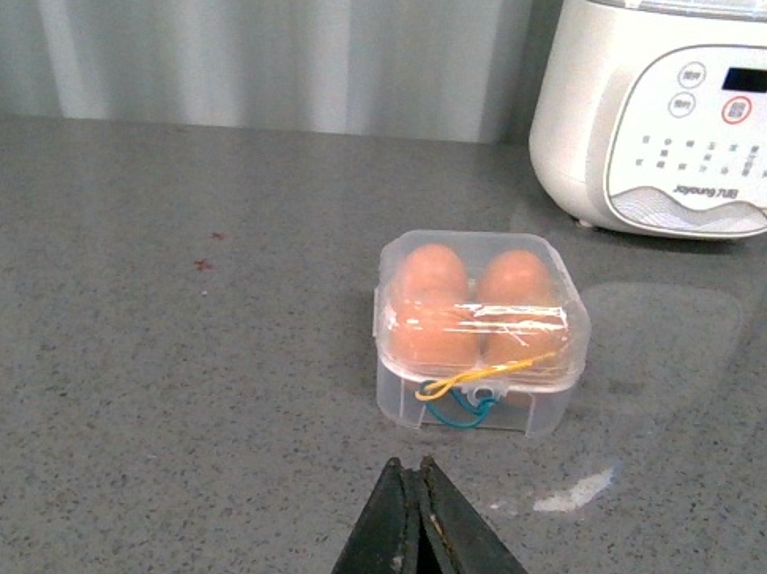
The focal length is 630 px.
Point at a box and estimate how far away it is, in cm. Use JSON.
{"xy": [480, 316], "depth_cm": 28.8}
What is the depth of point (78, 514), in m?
0.253
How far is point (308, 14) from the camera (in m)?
0.640
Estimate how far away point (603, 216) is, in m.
0.494
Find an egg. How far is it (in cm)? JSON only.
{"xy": [431, 330], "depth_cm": 28.7}
